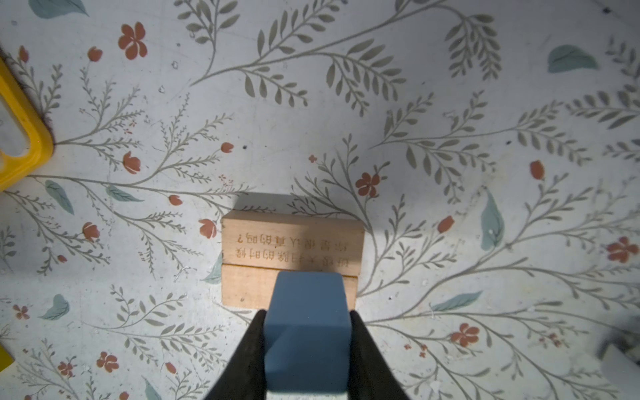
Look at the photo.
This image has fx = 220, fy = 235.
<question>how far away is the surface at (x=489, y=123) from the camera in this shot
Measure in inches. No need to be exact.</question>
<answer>approx. 4 in</answer>
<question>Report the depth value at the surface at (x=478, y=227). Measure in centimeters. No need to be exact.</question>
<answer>approx. 12 cm</answer>
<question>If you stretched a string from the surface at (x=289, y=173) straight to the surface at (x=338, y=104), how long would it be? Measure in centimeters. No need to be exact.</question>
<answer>approx. 4 cm</answer>
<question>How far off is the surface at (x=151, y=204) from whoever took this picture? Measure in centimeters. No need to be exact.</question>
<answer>approx. 13 cm</answer>
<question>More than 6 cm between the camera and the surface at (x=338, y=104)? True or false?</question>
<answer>true</answer>
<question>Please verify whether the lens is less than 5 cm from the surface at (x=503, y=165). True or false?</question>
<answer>false</answer>
